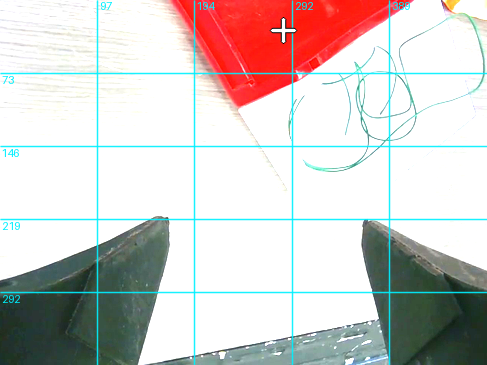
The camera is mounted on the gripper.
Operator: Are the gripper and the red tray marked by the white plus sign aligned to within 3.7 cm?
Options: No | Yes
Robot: Yes
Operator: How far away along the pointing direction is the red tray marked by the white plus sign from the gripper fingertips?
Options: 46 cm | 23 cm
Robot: 23 cm
